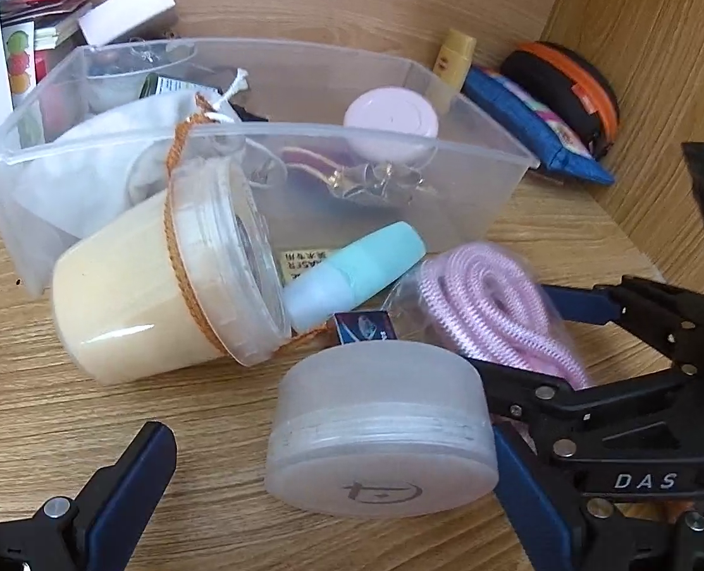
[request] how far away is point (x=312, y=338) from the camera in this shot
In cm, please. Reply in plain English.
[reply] The range from the camera to point (x=312, y=338) is 16.4 cm.
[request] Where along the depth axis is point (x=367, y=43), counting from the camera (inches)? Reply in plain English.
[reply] Looking through the camera, point (x=367, y=43) is about 14.3 in away.
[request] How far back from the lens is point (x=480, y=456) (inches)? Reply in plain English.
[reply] In this image, the depth of point (x=480, y=456) is roughly 3.2 in.
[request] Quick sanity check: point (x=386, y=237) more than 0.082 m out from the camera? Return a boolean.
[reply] True
